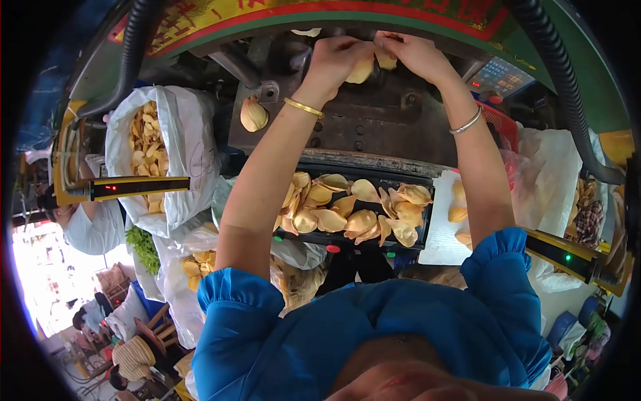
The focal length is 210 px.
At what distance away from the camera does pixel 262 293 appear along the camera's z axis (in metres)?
0.206

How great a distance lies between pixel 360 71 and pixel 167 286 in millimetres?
1000

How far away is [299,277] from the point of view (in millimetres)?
810

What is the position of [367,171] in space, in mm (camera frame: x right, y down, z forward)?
(104, -83, 507)

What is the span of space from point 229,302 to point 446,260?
1.960 ft

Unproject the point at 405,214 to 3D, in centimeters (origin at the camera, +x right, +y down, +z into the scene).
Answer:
(19.2, 2.4, 47.4)

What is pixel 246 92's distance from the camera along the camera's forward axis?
403 millimetres

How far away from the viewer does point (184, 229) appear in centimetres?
79.1

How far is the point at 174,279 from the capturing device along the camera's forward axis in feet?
2.394

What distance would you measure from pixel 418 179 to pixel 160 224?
0.795 meters

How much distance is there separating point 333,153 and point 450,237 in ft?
1.400

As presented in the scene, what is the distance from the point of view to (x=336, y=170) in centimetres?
52.3

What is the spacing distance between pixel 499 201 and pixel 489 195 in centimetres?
2.0

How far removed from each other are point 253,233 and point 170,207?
359 mm

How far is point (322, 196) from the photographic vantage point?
51.9 centimetres

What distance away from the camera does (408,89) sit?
0.280 metres

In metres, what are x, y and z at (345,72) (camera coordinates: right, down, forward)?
(0.025, -0.166, 0.219)

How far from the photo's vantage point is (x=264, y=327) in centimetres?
17.5
